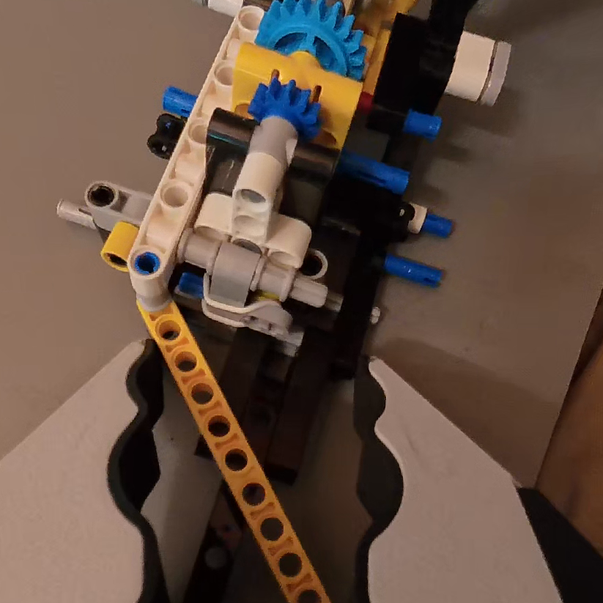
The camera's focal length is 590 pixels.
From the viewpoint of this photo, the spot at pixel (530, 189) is 190 millimeters away.
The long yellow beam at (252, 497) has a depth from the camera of 120 millimeters.
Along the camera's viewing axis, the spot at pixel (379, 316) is 161 millimeters out.
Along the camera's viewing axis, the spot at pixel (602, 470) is 188 millimeters out.
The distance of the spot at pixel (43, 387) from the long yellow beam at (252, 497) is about 62 millimeters.
